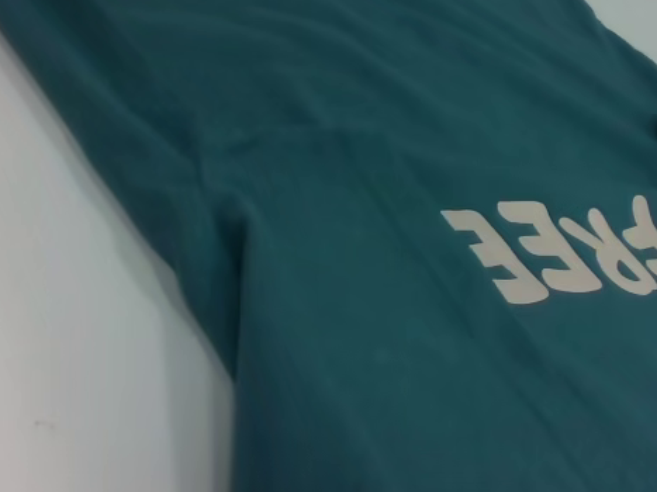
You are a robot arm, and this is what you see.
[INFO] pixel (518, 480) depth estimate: 272 mm
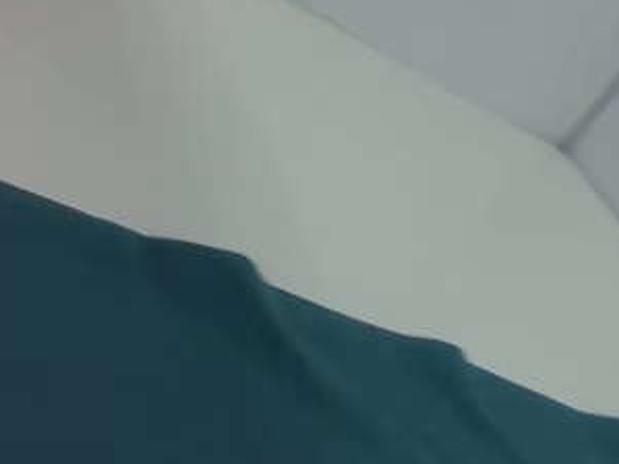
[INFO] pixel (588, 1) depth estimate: 1126 mm
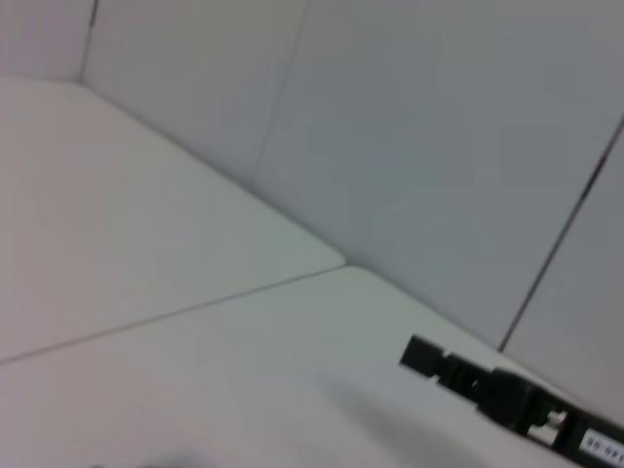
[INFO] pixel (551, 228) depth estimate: 593 mm
